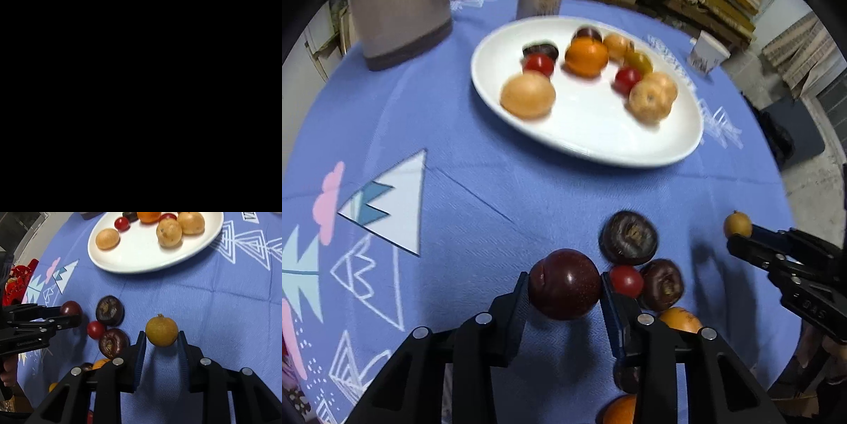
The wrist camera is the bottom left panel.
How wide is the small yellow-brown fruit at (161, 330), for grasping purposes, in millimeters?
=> Looks like 28 millimeters.
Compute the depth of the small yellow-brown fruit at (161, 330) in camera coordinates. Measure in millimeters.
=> Its depth is about 110 millimeters.
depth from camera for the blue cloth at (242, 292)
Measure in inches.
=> I'd estimate 6.3 inches.
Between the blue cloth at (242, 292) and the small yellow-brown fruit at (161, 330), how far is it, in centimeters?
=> That's roughly 12.2 centimeters.
